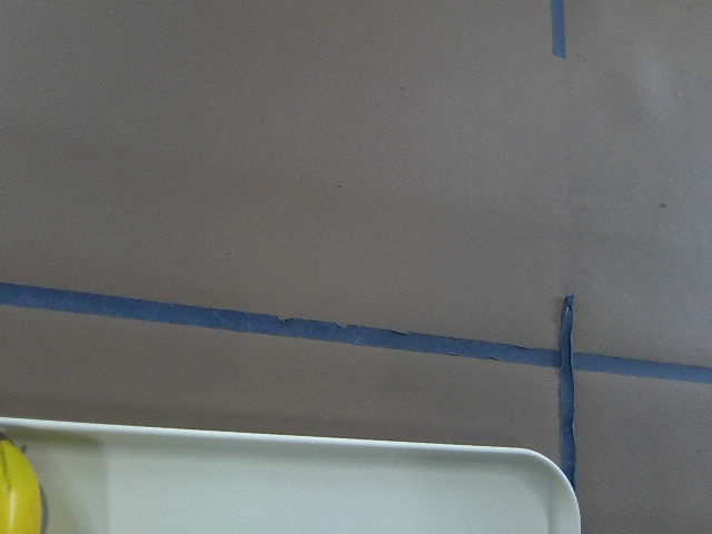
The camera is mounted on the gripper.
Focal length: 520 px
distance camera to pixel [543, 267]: 31.2 centimeters.
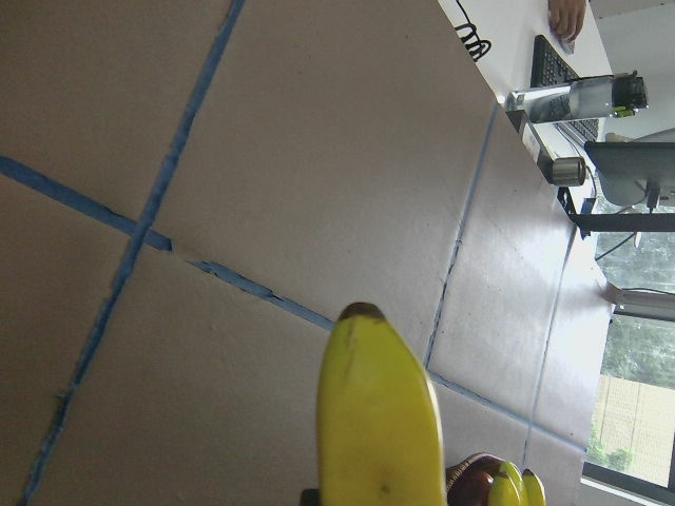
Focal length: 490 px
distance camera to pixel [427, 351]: 61.0 centimeters.
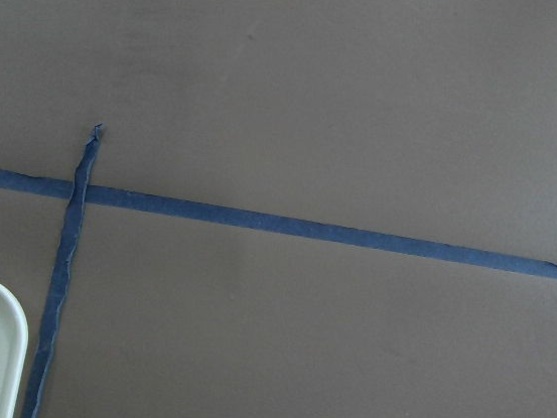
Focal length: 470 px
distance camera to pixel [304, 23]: 29.4 centimeters.
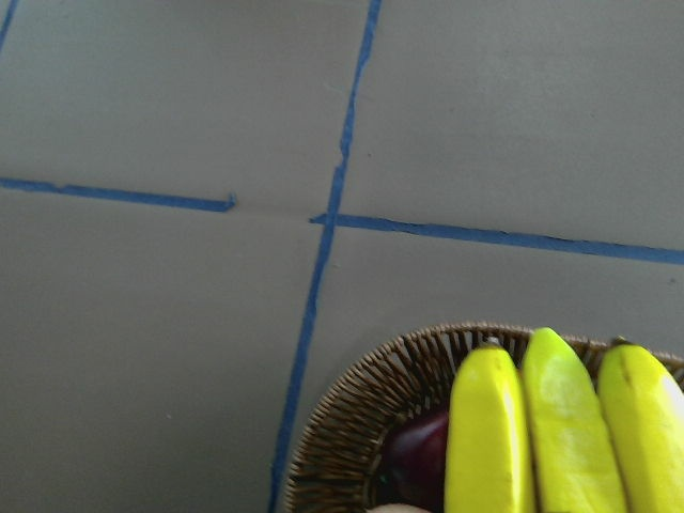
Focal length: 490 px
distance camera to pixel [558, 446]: 22.7 centimeters.
